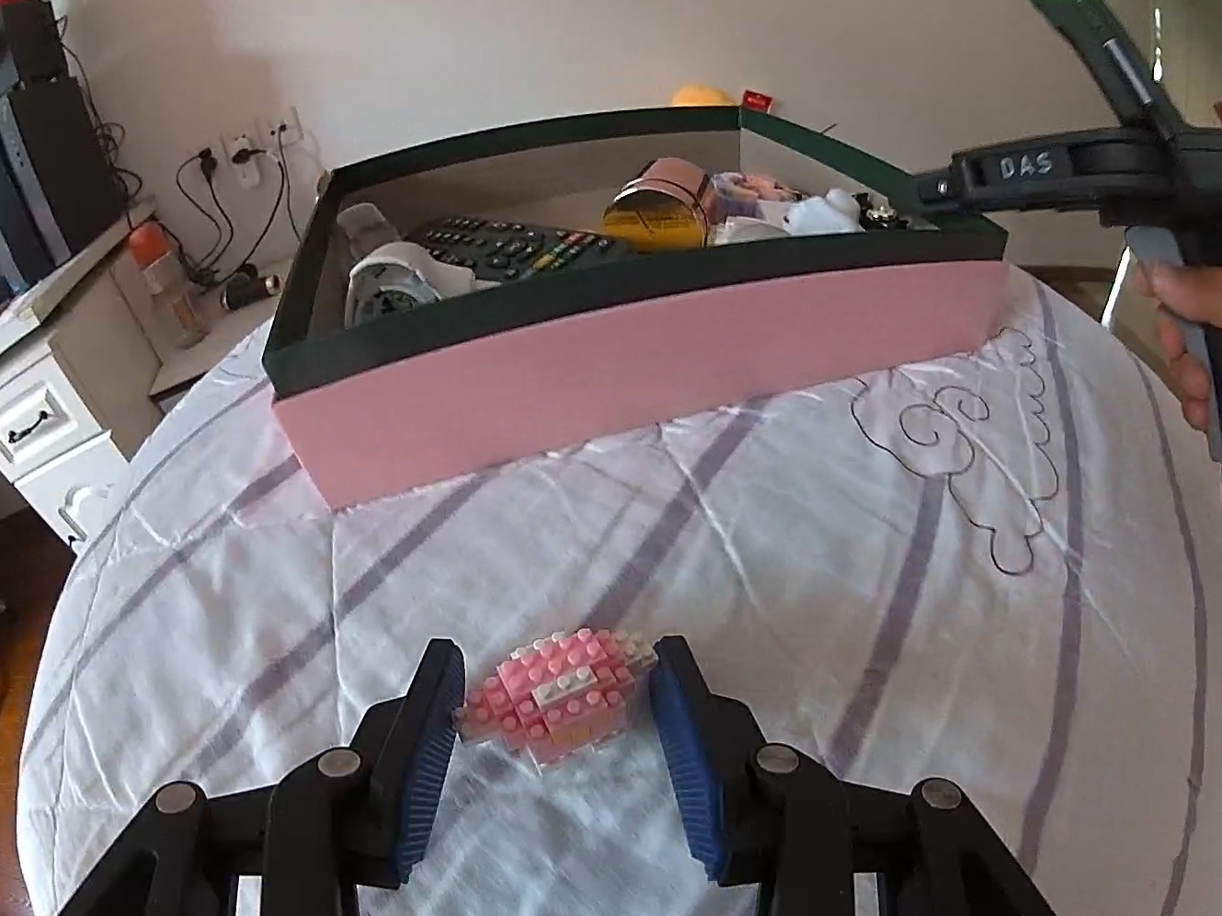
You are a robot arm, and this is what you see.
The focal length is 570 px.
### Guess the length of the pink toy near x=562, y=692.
4.2 cm.

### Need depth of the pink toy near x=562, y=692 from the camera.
9.9 cm.

